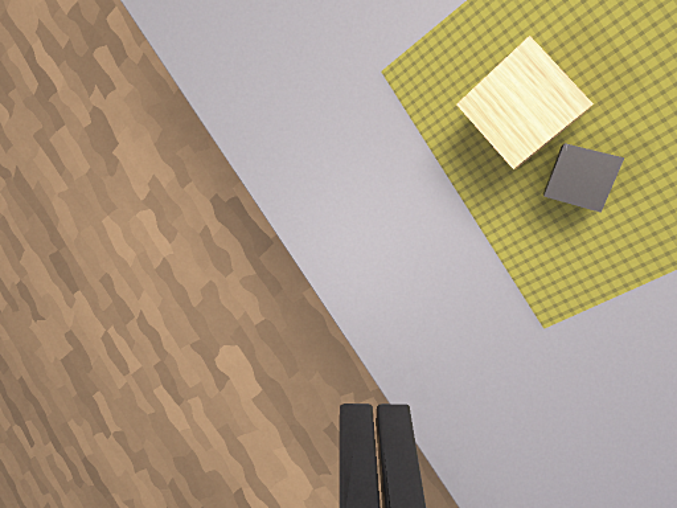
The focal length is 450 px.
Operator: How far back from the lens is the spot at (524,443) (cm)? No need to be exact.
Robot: 40
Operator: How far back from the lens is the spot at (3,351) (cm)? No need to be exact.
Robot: 201
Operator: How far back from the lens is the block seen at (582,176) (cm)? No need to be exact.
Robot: 31
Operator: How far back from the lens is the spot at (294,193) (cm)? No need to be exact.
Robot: 44
